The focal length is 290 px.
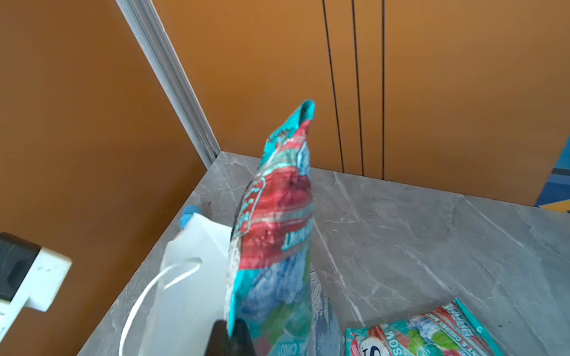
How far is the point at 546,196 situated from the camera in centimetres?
49.9

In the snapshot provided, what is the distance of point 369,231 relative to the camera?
539mm

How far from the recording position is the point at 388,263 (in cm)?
49.8

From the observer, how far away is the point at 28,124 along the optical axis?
390 mm

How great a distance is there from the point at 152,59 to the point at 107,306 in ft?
1.649

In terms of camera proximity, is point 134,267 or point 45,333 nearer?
point 45,333

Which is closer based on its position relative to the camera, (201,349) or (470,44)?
(201,349)

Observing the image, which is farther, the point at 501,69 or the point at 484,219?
the point at 484,219

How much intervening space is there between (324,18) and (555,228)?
1.394ft

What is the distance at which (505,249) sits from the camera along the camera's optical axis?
485mm

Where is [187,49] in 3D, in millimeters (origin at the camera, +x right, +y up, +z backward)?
(-199, 244, -557)

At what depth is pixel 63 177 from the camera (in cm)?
45.1

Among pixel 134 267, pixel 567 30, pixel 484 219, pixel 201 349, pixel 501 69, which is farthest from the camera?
pixel 134 267

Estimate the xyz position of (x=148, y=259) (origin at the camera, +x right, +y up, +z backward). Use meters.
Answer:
(-0.298, -0.165, -0.591)

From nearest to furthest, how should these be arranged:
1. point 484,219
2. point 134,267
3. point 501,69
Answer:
point 501,69
point 484,219
point 134,267

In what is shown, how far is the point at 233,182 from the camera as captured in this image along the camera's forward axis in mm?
685

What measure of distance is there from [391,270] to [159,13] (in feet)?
1.919

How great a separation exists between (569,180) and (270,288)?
20.81 inches

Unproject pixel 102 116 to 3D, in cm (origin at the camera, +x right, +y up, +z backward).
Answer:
(-34.5, 10.9, -49.5)

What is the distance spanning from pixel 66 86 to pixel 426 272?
0.633m

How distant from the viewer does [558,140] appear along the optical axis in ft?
1.429

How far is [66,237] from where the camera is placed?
474 mm

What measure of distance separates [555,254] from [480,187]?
0.369ft
